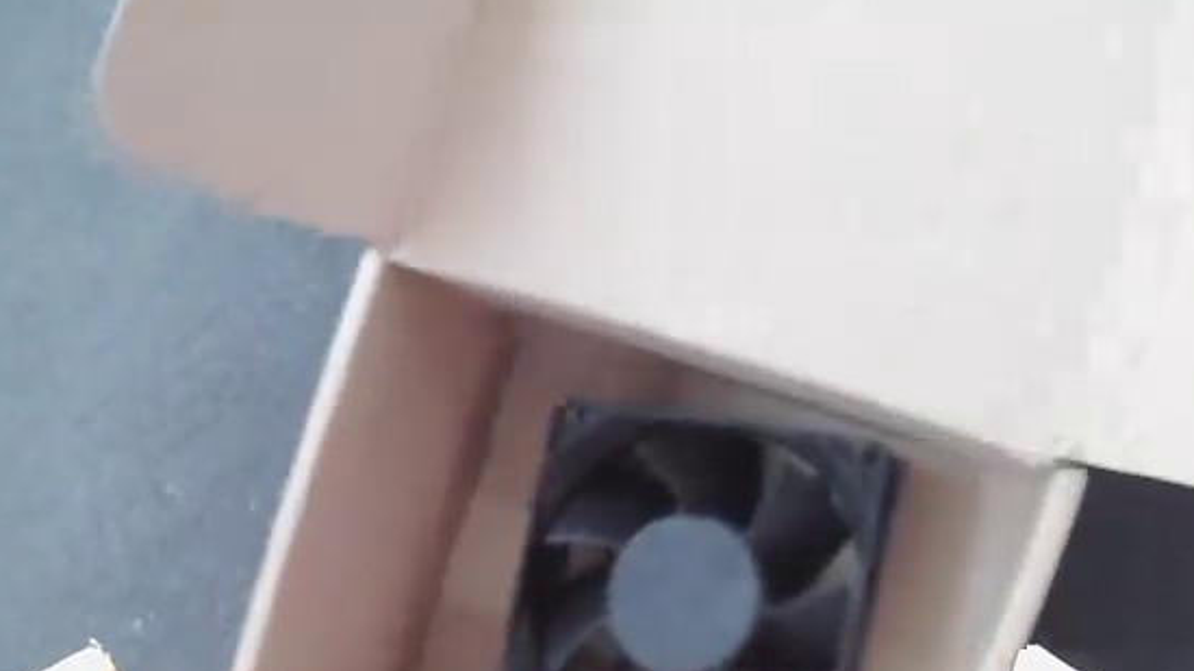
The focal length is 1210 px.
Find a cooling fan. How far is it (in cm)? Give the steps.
Location: (695, 606)
Edges: (527, 559), (864, 625)
Size in the image = √((864 - 527)² + (625 - 559)²) = 343 px
Physical size ≈ 9.3 cm
Depth = focal length · physical size / size in the image = 1210 · 9.3 / 343 = 32.8 cm
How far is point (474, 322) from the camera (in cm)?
33.0
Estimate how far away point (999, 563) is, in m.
0.304
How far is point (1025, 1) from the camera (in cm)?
20.9
